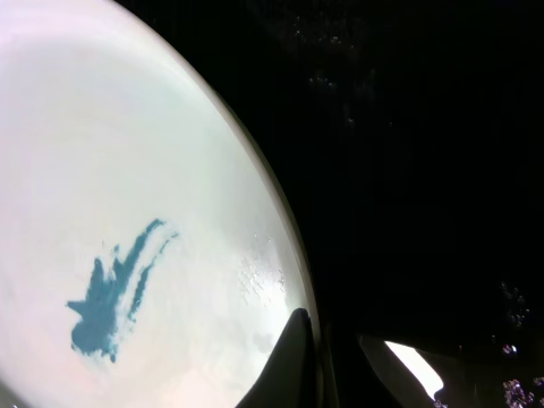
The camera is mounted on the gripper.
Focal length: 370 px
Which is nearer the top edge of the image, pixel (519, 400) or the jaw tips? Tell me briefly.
The jaw tips are closer to the top edge than pixel (519, 400).
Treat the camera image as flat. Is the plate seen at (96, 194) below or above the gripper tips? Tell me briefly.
In the camera image, the plate seen at (96, 194) is above the gripper tips.
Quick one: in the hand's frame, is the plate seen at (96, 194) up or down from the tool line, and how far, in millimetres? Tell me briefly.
26 mm up in the tool frame.
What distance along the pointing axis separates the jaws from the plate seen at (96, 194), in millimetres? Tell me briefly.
Around 33 mm forward.
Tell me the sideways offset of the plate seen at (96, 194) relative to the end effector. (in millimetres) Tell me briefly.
Just about 66 mm to the left.
